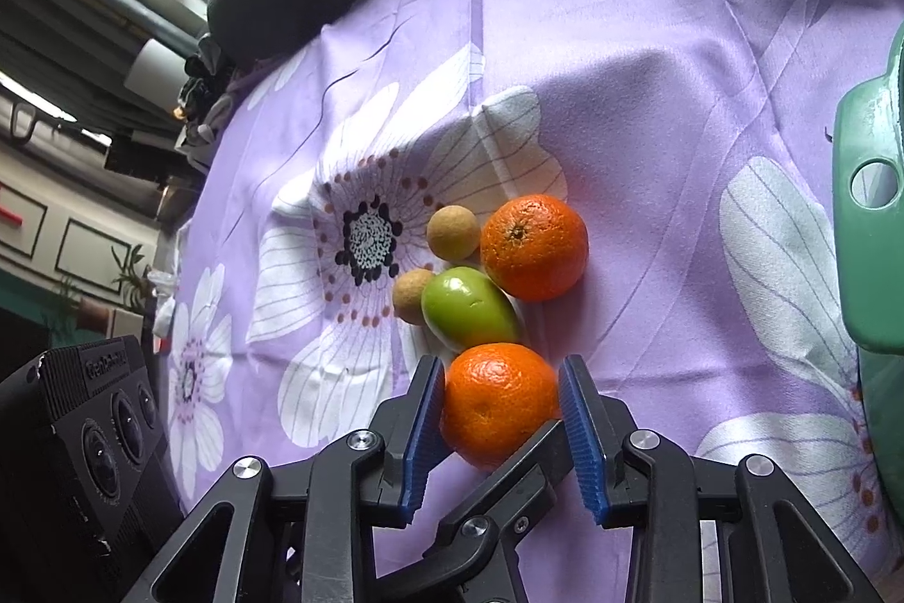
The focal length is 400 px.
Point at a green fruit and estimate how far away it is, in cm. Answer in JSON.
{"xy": [468, 312], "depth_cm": 15.4}
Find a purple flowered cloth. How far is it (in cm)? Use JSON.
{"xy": [650, 54], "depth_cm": 14.8}
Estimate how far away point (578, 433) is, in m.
0.092
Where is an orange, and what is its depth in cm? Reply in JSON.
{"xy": [533, 239], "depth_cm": 14.4}
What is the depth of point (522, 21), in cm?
23.2
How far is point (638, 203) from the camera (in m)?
0.154
